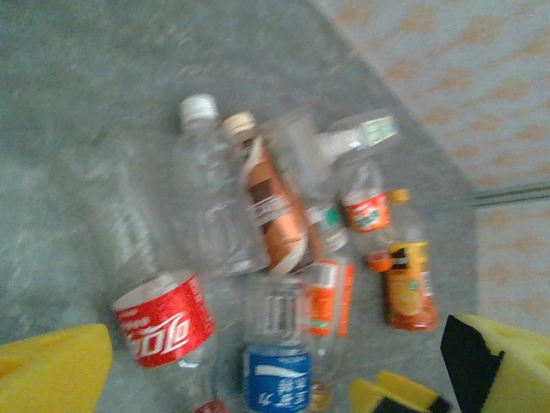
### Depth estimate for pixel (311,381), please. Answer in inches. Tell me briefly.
The z-distance from the camera to pixel (311,381) is 12.1 inches.

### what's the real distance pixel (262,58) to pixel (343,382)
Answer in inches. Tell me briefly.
The real-world distance between pixel (262,58) and pixel (343,382) is approximately 16.2 inches.

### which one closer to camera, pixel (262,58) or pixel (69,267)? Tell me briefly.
The nearer to the camera, of pixel (262,58) and pixel (69,267), is pixel (69,267).

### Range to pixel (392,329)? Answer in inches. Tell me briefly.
Pixel (392,329) sits 20.2 inches from the camera.

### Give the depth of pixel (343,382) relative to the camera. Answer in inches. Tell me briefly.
Relative to the camera, pixel (343,382) sits at a depth of 16.6 inches.

